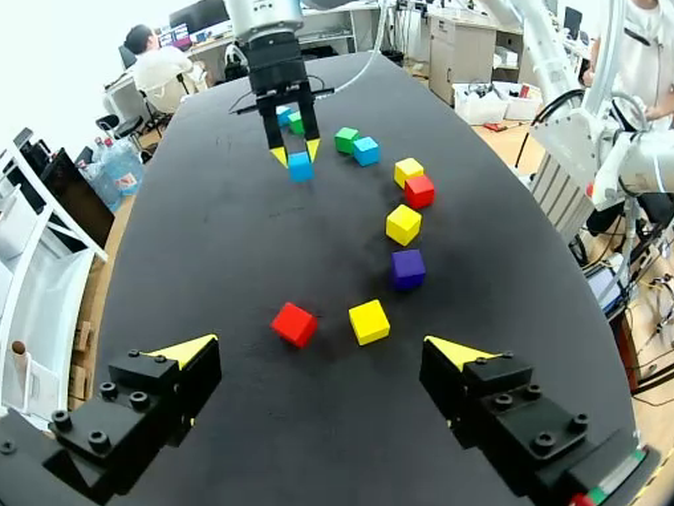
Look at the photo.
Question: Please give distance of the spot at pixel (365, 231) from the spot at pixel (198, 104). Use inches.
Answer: around 27.8 inches

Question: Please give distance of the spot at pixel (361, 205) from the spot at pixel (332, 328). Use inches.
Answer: around 6.8 inches

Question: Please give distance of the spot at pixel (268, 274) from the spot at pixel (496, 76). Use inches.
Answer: around 103.5 inches

